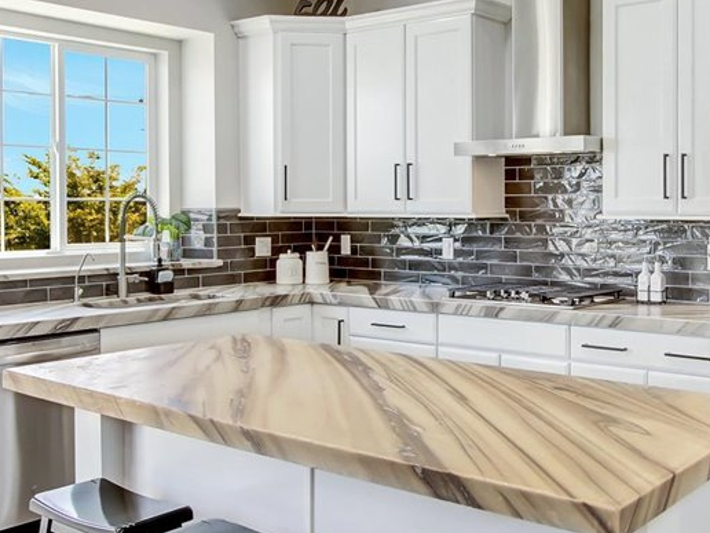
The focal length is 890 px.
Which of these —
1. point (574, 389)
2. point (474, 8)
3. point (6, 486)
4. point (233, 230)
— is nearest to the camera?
point (574, 389)

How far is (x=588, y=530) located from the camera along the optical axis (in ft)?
4.24

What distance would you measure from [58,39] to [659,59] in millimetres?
3006

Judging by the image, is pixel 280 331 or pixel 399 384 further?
pixel 280 331

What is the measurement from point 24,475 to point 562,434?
2.81 meters

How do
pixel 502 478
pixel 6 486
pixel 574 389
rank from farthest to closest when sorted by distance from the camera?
pixel 6 486 > pixel 574 389 > pixel 502 478

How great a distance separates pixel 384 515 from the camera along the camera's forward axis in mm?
2035

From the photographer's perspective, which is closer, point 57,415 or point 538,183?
point 57,415

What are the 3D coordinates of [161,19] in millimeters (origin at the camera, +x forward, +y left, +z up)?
(4953, 1010, 1316)

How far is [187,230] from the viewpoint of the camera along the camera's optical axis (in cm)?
520

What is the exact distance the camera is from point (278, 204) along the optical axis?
5.16m

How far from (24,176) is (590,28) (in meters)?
2.91

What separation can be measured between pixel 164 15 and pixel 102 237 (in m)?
1.23

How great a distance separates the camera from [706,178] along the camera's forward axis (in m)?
3.76

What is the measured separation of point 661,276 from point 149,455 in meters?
2.56

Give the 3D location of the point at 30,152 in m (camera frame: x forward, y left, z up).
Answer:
(4.73, 1.59, 0.57)

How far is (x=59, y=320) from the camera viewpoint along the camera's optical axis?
3.92 meters

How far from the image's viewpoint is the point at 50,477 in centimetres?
392

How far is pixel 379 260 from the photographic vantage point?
5.51m

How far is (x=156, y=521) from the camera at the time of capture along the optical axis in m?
2.26

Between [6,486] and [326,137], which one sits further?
[326,137]

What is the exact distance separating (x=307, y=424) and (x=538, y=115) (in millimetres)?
2851

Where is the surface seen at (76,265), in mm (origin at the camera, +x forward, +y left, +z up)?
(4856, 1414, 8)
